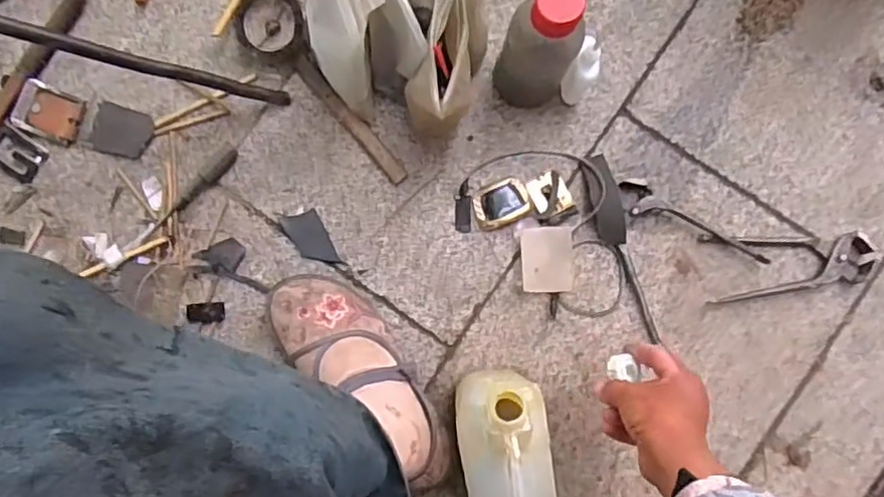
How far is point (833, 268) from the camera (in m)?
0.605
